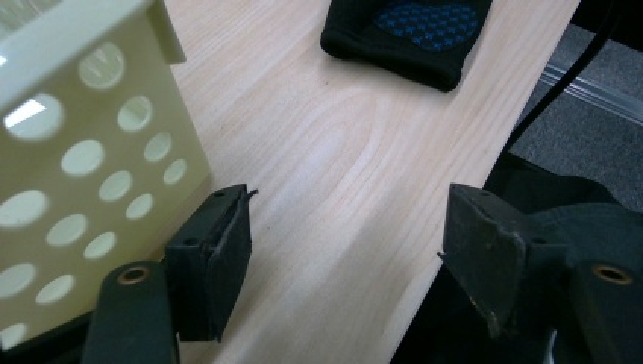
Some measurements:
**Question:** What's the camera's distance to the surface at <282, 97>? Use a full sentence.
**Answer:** Measured from the camera, the surface at <282, 97> is 152 millimetres away.

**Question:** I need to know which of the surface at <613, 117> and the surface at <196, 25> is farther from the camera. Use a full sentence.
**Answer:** Of the two, the surface at <613, 117> and the surface at <196, 25>, the farther is the surface at <613, 117>.

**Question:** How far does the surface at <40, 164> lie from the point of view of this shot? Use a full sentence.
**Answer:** The surface at <40, 164> is at a depth of 65 millimetres.

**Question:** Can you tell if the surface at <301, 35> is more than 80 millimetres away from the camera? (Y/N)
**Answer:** Y.

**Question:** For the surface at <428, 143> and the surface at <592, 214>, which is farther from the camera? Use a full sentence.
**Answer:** Checking the surface at <428, 143> against the surface at <592, 214>, the farther from the camera turns out to be the surface at <592, 214>.

